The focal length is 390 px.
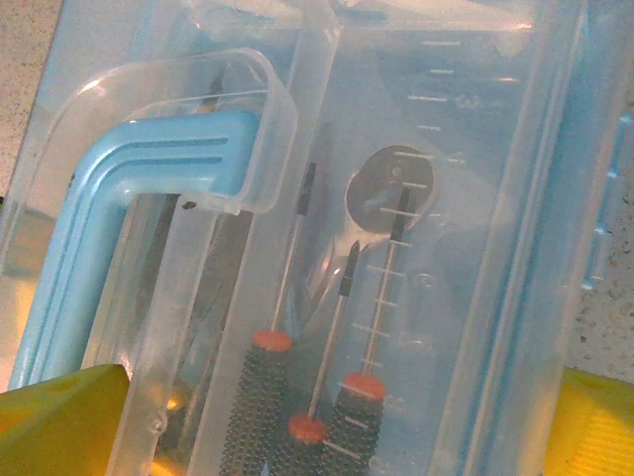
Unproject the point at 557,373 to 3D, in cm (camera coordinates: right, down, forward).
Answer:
(5.1, 2.8, 8.2)

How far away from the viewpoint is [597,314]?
0.503 ft

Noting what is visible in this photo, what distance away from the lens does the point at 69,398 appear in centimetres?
7.6

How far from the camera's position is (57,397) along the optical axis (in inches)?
2.94

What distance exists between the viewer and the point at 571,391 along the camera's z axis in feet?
0.254

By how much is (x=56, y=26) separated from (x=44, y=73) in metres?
0.040

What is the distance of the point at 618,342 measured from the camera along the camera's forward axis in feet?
0.495

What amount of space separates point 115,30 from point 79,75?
4.4cm

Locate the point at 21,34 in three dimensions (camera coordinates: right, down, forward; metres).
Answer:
(-0.250, -0.175, 0.324)

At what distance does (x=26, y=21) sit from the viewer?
32.4 cm

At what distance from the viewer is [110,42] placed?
0.284 metres

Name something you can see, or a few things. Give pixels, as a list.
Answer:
- light-blue handle (89, 248)
- round metal disc (391, 183)

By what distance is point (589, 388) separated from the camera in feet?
0.248

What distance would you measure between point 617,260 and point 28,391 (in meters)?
0.195
